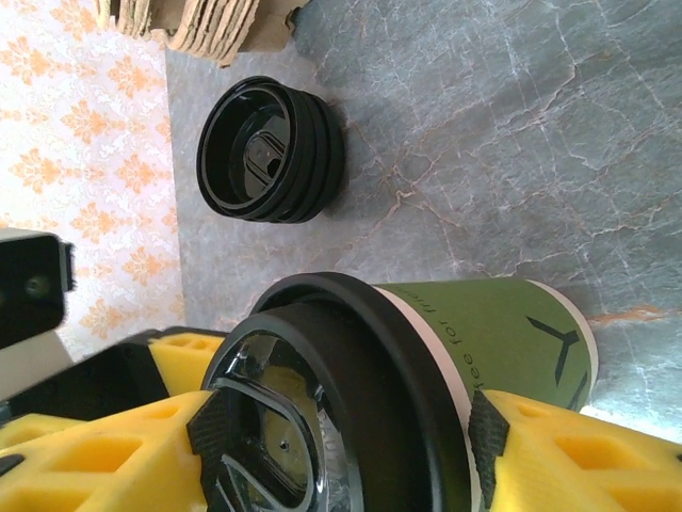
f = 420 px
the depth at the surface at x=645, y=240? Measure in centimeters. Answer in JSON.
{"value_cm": 14.6}
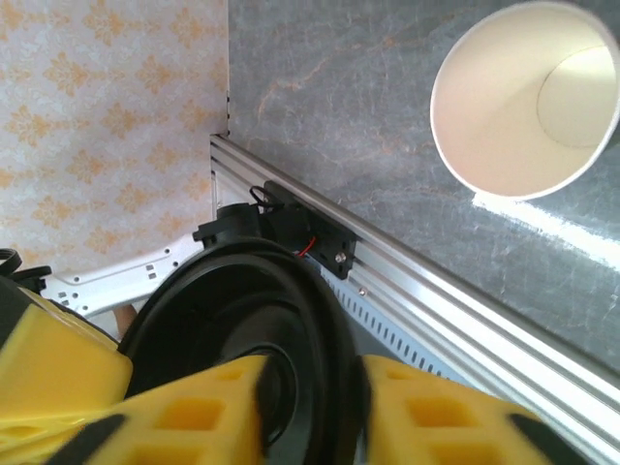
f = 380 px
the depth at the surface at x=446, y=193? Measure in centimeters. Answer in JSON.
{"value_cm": 34.5}
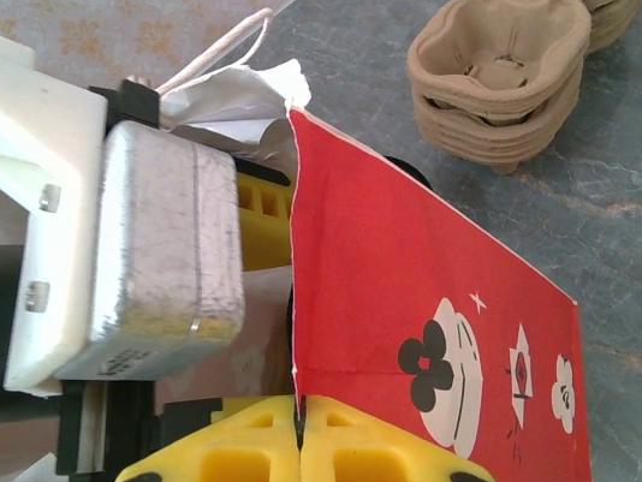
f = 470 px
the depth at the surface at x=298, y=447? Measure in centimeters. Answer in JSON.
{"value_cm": 7.1}
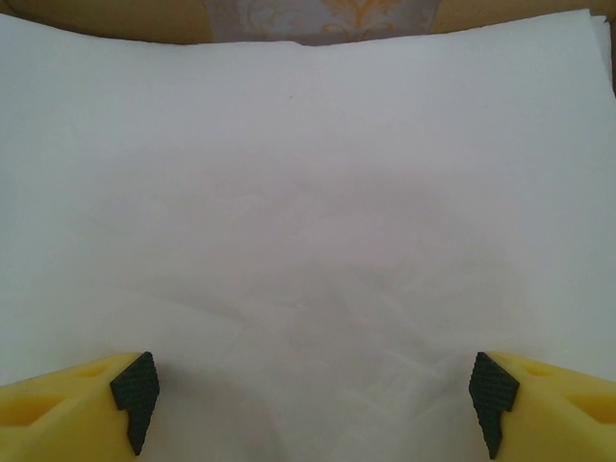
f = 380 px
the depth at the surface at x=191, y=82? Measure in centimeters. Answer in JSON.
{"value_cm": 12.5}
